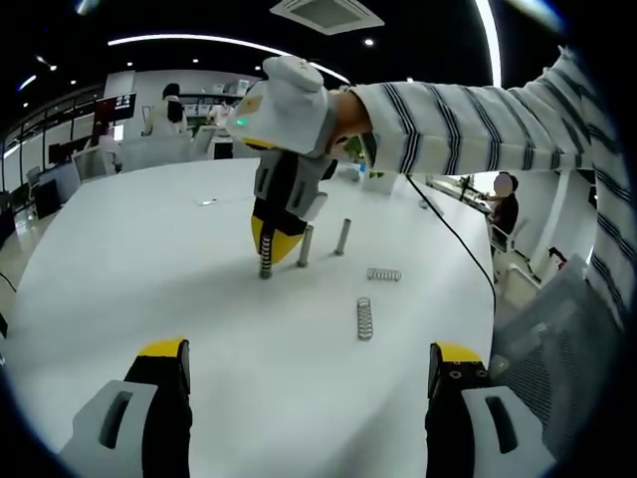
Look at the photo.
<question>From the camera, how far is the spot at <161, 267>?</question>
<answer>22.2cm.</answer>
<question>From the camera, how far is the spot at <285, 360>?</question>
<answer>16.2cm.</answer>
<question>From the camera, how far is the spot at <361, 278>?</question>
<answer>28.9cm.</answer>
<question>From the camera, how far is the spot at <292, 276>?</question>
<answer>26.6cm.</answer>
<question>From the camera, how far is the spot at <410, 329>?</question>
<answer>21.6cm.</answer>
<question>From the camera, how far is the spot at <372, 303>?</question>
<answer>24.7cm.</answer>
